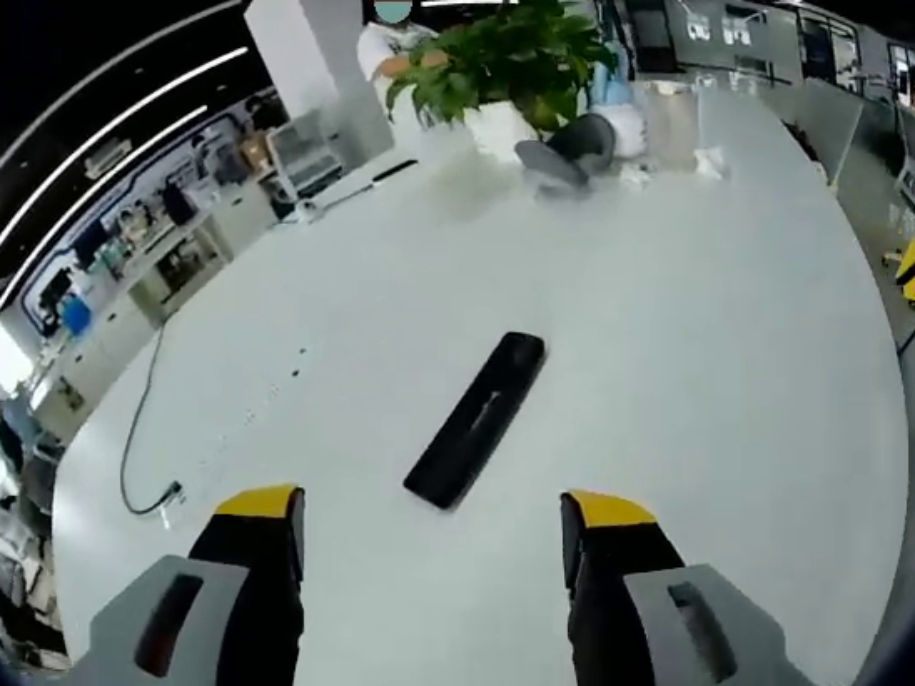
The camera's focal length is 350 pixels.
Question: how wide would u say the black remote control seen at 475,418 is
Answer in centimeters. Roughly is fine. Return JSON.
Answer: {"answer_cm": 4}

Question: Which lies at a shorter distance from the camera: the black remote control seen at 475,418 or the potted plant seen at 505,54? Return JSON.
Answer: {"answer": "black remote control"}

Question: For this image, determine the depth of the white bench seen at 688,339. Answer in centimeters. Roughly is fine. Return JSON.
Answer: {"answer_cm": 23}

